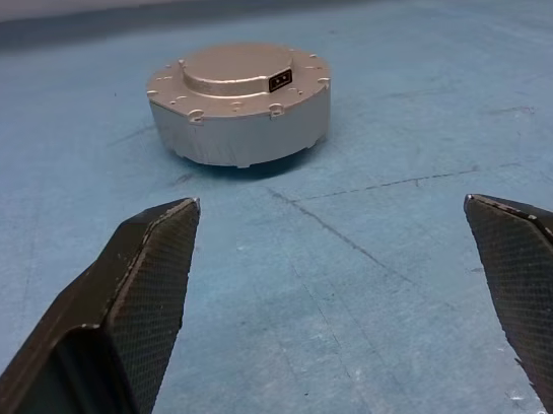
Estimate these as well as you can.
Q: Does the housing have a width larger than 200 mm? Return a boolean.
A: False
